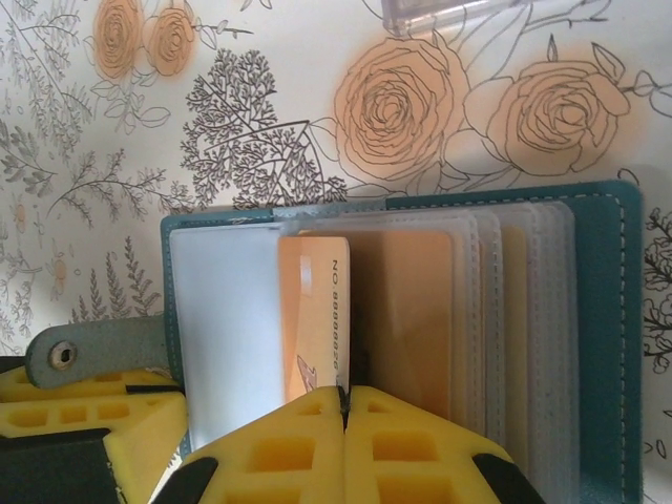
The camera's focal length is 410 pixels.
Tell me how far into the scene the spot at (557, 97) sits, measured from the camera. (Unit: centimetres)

9.3 cm.

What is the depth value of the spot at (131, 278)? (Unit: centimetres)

19.0 cm.

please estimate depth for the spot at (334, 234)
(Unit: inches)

4.0 in.

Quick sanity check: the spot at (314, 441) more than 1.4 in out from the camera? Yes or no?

Yes.

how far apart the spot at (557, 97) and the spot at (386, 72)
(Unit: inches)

1.8 in.

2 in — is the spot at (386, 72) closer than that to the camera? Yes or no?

No.

